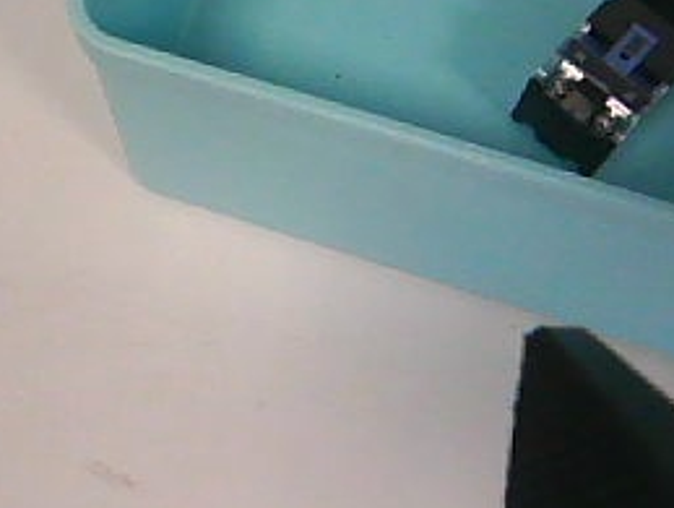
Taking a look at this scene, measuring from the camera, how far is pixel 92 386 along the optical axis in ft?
1.15

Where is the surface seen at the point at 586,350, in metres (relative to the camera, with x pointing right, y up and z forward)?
(0.021, -0.008, 0.113)

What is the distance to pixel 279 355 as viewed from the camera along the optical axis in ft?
1.18

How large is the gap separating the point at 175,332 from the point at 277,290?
0.102 ft

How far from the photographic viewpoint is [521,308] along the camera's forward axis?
372 millimetres

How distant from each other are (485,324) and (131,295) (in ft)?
0.33

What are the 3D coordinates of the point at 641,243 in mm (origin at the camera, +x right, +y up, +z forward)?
(67, 3, 293)

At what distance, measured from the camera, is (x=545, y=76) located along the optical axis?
35.7 cm

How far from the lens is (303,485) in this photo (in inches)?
13.75

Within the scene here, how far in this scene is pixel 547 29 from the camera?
1.308 ft

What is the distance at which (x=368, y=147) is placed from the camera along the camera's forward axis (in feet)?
0.93

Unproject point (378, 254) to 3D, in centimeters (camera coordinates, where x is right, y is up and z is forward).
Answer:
(1.2, 0.0, 36.2)

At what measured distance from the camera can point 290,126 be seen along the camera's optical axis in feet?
0.94

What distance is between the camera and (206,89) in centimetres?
27.8
